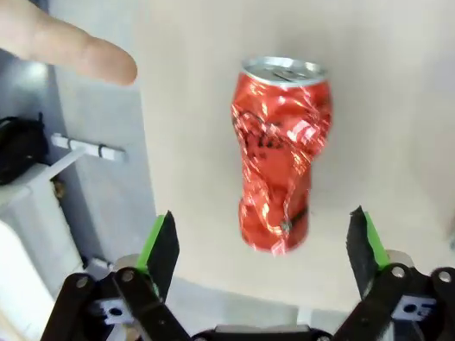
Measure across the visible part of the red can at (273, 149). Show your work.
True size: about 12.6 cm
Opposite edges: (254, 248), (292, 59)
Apparent size = sqrt((292 - 254)^2 + (248 - 59)^2) = 193 px
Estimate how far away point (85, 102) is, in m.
1.446
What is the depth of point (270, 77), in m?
0.162
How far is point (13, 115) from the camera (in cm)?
167.7
